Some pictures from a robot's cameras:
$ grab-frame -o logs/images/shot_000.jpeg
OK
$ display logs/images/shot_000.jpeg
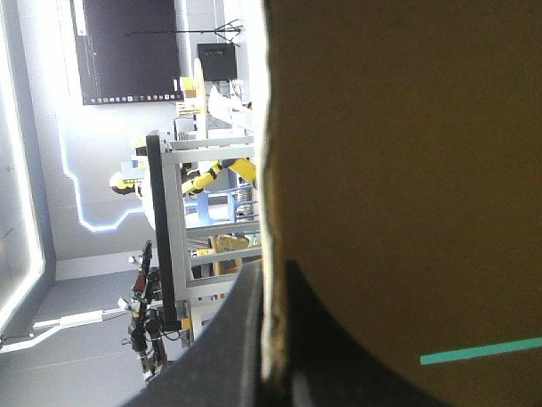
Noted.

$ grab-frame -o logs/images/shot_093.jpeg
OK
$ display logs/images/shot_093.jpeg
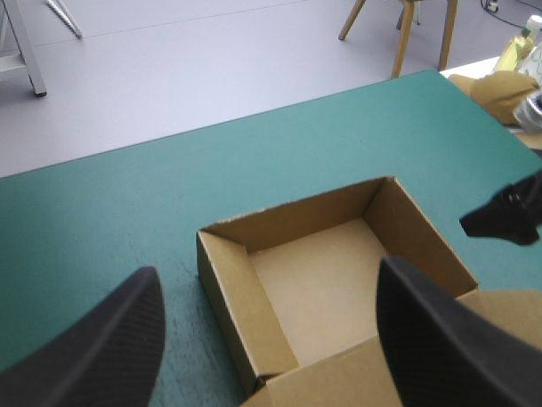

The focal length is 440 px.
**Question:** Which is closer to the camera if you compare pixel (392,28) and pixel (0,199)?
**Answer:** pixel (0,199)

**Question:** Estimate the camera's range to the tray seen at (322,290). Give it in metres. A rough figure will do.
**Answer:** 0.6

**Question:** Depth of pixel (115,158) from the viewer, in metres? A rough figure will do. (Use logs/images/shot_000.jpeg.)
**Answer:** 5.3

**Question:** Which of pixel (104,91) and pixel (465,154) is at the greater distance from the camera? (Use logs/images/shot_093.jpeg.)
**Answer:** pixel (104,91)

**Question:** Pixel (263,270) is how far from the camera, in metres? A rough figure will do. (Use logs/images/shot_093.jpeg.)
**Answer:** 0.6

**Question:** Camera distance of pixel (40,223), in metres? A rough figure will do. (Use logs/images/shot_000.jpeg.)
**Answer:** 5.0

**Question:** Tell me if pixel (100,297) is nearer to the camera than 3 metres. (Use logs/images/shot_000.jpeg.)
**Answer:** no

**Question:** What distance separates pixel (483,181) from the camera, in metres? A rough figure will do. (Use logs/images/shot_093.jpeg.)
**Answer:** 0.8

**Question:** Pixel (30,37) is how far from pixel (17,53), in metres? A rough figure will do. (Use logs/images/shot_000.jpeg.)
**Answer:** 0.3

